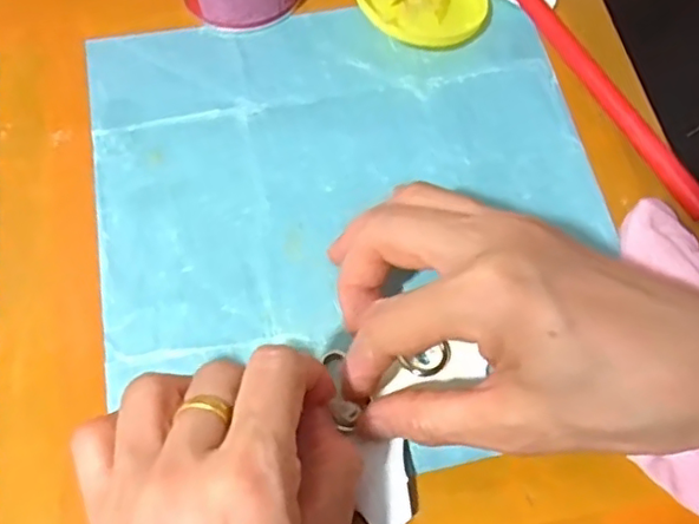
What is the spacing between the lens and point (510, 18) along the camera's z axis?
35.3 centimetres

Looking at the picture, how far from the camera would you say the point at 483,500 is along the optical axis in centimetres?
25.6

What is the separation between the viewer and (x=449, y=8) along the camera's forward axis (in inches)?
13.85

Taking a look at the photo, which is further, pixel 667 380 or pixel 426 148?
pixel 426 148

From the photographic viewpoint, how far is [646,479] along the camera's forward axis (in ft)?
0.84

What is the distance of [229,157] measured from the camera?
1.045 feet

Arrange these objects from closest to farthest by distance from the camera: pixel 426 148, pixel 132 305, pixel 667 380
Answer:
pixel 667 380
pixel 132 305
pixel 426 148

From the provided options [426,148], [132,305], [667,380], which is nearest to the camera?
[667,380]

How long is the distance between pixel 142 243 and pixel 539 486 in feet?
0.62

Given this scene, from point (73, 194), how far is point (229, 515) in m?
0.18

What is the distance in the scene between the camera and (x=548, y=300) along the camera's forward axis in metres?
0.20

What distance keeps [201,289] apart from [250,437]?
110mm

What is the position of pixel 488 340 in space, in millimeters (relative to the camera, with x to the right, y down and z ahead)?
(42, 24, 210)

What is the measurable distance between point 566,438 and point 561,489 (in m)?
0.05

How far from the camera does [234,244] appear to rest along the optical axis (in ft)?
0.99

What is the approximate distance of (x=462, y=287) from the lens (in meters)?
0.21

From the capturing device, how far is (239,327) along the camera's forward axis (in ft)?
0.94

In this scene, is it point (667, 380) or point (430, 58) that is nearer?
point (667, 380)

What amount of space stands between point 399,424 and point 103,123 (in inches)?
7.81

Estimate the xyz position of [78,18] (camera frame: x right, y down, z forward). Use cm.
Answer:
(-13.7, -12.4, 35.8)

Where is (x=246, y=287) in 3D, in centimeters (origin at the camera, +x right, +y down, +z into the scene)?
(-4.3, 1.1, 29.5)

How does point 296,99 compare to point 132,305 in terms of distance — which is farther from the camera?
point 296,99

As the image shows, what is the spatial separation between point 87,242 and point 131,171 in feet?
0.13
